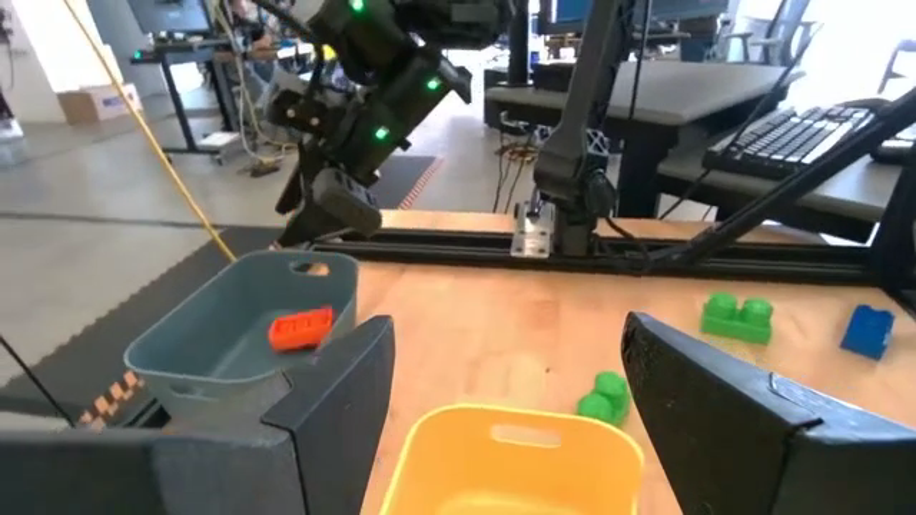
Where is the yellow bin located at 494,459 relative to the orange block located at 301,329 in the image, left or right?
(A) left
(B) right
(B)

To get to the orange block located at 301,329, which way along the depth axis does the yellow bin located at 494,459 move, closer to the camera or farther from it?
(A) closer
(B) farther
(B)

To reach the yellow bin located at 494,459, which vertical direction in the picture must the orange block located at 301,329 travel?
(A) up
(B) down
(B)

